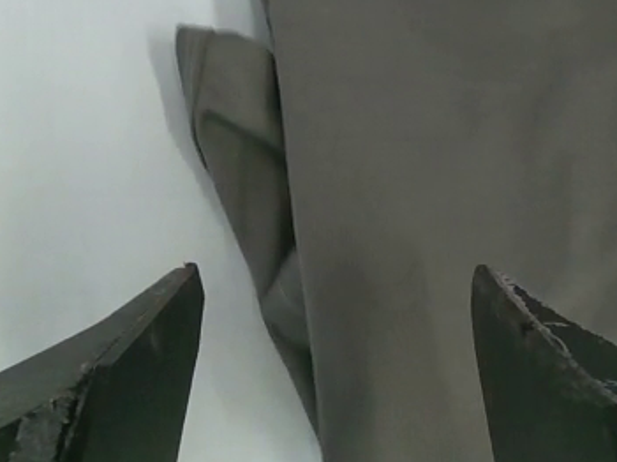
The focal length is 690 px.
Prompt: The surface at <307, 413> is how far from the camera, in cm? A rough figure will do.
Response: around 22cm

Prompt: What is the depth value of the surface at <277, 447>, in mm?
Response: around 217mm

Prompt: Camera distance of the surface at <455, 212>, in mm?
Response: around 203mm

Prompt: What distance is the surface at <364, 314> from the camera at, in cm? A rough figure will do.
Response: around 18cm

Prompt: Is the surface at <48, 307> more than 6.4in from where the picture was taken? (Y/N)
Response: Y

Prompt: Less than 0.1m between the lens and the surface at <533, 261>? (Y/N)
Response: N

